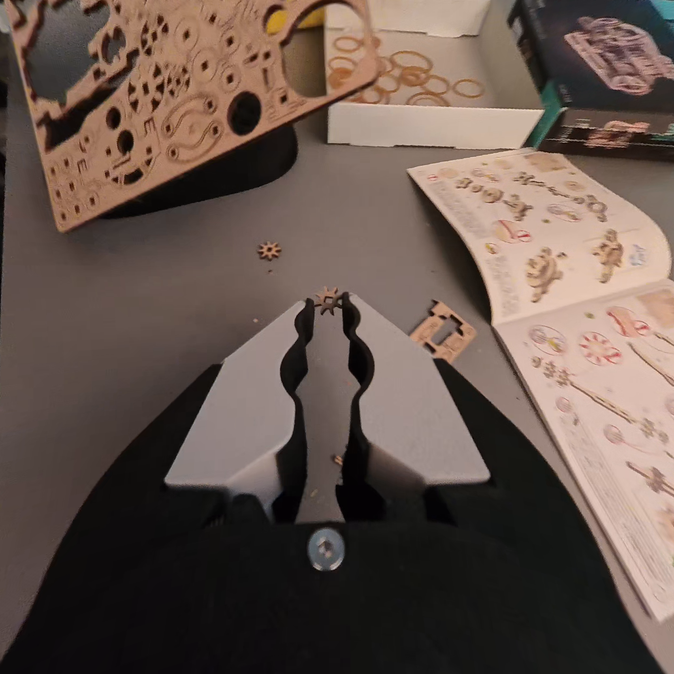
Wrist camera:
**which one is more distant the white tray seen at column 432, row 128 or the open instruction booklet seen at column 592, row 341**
white tray

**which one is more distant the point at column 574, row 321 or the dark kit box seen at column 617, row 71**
dark kit box seen at column 617, row 71

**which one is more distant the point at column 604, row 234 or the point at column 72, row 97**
point at column 604, row 234

